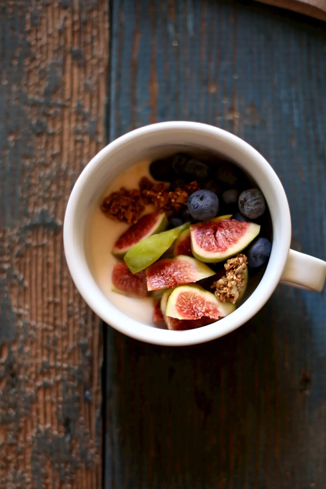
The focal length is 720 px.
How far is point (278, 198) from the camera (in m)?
0.329
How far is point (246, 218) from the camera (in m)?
0.348
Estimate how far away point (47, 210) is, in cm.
38.6
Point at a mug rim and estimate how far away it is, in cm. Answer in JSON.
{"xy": [167, 334], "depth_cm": 32.9}
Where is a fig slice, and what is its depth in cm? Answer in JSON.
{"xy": [221, 238], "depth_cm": 34.4}
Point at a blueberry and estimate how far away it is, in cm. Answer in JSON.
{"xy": [203, 205], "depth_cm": 34.3}
